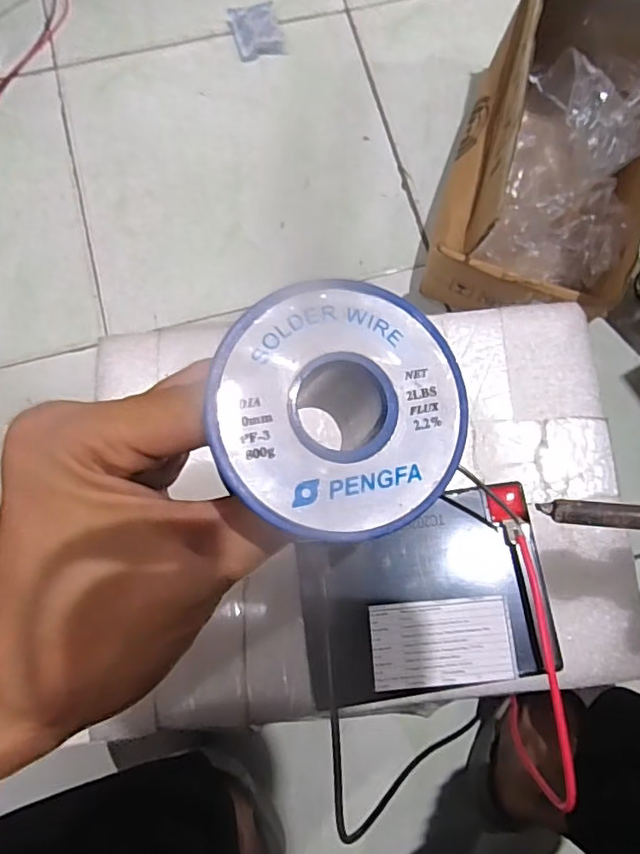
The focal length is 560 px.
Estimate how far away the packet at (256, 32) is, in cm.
76.1
